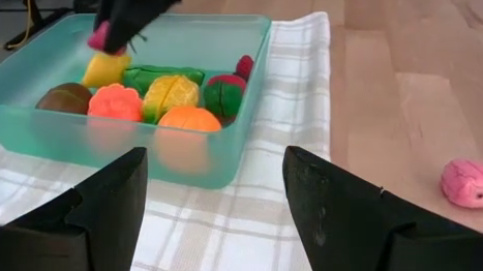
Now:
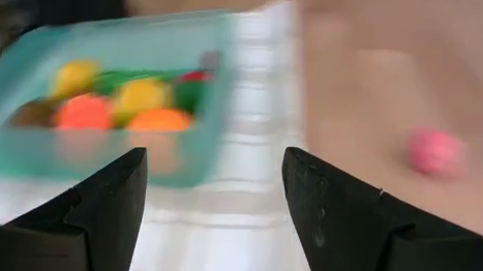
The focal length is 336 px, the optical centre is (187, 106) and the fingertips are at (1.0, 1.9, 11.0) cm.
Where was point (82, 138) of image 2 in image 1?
[109, 128]
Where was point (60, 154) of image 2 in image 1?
[85, 142]
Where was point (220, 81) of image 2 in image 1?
[253, 87]
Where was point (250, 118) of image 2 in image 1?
[280, 127]
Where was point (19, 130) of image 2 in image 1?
[46, 114]
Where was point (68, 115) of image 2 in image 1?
[98, 104]
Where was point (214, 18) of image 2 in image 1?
[255, 22]
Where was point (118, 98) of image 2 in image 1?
[149, 93]
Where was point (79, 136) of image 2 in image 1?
[106, 126]
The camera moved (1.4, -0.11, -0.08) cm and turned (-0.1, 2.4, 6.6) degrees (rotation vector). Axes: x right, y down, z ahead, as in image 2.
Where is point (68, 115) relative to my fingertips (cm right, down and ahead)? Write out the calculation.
Same point in image 1: (98, 104)
Lens distortion: small
With the camera's turn undone = (98, 104) rotated by (0.1, -2.4, -6.6) degrees = (83, 115)
Disparity in x = 83 − 68 = 15 px
Pixels from centre = 83 − 187 = -104 px
Depth = (focal length × move right − pixels from centre × move ahead) / disparity = (336 × 1.4 − (-104) × (-0.08)) / 15 = (470.4 − 8.32) / 15 = 462.08 / 15 = 30.8 cm
Right of the camera = (x − centre x) × depth / focal length = (68 − 187) × 30.8 / 336 = -10.9 cm
Down from the camera = (y − centre y) × depth / focal length = (115 − 106) × 30.8 / 336 = 0.8 cm
From the fingertips = (right, down, depth) − fingertips = (-10.9, 0.8, 30.8) − (1.0, 1.9, 11.0) = (-11.9, -1.1, 19.8) cm
Would the fingertips close on that exact spot? no
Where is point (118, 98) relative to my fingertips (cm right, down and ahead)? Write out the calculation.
Same point in image 1: (149, 93)
Lens distortion: small
With the camera's turn undone = (149, 93) rotated by (0.1, -2.4, -6.6) degrees = (133, 98)
Disparity in x = 133 − 118 = 15 px
Pixels from centre = 133 − 187 = -54 px
Depth = (focal length × move right − pixels from centre × move ahead) / disparity = (336 × 1.4 − (-54) × (-0.08)) / 15 = (470.4 − 4.32) / 15 = 466.08 / 15 = 31.1 cm
Right of the camera = (x − centre x) × depth / focal length = (118 − 187) × 31.1 / 336 = -6.4 cm
Down from the camera = (y − centre y) × depth / focal length = (98 − 106) × 31.1 / 336 = -0.7 cm
From the fingertips = (right, down, depth) − fingertips = (-6.4, -0.7, 31.1) − (1.0, 1.9, 11.0) = (-7.4, -2.6, 20.1) cm
Would the fingertips close on that exact spot? no
